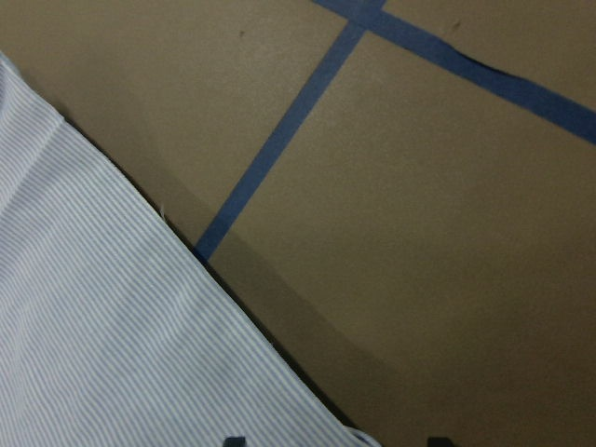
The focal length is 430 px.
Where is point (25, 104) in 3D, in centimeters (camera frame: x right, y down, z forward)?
(-15.8, -6.8, 24.8)

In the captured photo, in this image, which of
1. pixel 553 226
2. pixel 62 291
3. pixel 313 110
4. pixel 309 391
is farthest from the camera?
pixel 62 291

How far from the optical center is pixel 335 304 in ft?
0.57

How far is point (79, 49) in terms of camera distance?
25.9 cm

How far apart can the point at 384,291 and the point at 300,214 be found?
48mm

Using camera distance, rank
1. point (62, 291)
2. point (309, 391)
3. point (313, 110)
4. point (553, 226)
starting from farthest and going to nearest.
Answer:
point (62, 291) > point (313, 110) > point (309, 391) > point (553, 226)

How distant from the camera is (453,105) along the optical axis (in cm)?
16.7

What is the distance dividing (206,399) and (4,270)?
152mm

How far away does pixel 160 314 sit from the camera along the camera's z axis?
0.20 metres

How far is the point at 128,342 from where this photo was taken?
20.1 cm

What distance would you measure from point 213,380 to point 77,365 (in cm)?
7.5

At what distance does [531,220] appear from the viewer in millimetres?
150

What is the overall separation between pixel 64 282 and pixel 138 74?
118mm

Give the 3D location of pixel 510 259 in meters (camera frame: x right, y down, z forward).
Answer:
(0.074, 0.013, 0.151)

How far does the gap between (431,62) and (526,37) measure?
0.113 ft

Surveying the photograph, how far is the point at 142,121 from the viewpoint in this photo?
23.0 cm

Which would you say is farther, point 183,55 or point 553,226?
point 183,55

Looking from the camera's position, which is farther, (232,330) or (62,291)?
(62,291)

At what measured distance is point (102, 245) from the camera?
0.21m

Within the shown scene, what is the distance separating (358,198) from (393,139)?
0.03 m

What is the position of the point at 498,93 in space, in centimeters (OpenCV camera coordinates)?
(7.5, -4.8, 16.1)

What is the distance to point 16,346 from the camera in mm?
232
